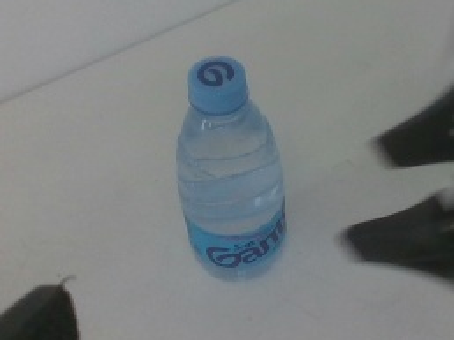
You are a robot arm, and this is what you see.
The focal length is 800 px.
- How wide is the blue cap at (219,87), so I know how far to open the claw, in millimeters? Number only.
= 31
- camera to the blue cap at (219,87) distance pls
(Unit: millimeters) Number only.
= 414
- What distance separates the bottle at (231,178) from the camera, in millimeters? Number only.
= 449
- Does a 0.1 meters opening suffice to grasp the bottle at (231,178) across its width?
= Yes.
